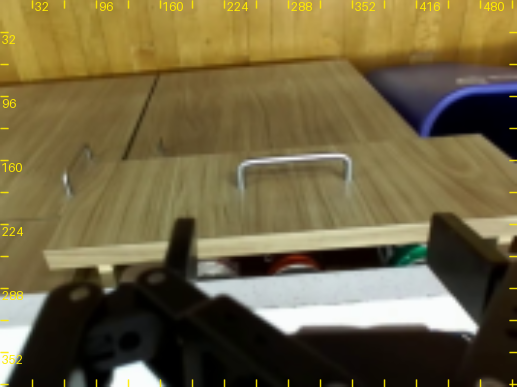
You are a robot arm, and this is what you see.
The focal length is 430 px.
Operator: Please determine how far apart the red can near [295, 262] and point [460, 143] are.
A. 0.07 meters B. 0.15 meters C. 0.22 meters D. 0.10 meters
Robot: C.
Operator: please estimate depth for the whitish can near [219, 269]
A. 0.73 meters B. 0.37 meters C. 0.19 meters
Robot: B.
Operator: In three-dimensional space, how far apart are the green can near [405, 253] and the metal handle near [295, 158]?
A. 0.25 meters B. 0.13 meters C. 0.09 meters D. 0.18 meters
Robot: B.
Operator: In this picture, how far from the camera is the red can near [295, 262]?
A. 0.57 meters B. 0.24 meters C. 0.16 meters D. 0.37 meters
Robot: D.
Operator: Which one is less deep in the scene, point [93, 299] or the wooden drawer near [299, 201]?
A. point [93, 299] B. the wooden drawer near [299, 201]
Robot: A.
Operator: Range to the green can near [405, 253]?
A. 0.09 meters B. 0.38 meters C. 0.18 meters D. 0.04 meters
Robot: B.
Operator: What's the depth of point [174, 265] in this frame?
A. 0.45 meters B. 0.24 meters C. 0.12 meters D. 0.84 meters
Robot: C.
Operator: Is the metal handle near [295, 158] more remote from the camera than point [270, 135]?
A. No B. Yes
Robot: A.
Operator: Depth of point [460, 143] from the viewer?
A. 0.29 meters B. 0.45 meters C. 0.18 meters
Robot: B.
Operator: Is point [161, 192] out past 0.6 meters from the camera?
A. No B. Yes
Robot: A.
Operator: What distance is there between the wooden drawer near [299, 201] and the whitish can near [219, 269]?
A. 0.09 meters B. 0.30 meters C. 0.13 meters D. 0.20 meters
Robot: A.
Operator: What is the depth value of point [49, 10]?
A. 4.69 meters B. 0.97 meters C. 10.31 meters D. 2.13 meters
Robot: B.
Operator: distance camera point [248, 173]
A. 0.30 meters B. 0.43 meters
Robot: B.
